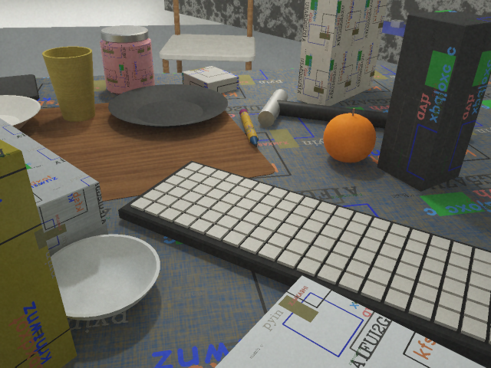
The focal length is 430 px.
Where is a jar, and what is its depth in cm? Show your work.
Location: (126, 58)
Endpoints: (123, 25), (132, 89)
Size in pixels = √((132 − 123)² + (89 − 25)²) = 65 px
True size ≈ 11.5 cm
Depth = focal length × true size / size in pixels = 430 × 11.5 / 65 = 76.1 cm
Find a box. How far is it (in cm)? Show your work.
Location: (212, 79)
Endpoints: (183, 71), (239, 85)
Size in pixels = √((239 − 183)² + (85 − 71)²) = 58 px
True size ≈ 11.1 cm
Depth = focal length × true size / size in pixels = 430 × 11.1 / 58 = 82.3 cm
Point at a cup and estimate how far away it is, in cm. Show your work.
Location: (72, 80)
Endpoints: (66, 46), (71, 121)
Size in pixels = √((71 − 66)² + (121 − 46)²) = 75 px
True size ≈ 11.8 cm
Depth = focal length × true size / size in pixels = 430 × 11.8 / 75 = 67.7 cm
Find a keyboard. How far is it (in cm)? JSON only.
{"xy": [328, 251], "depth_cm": 39.9}
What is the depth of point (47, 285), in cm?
27.1
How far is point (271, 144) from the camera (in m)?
0.628
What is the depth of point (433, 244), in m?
0.406
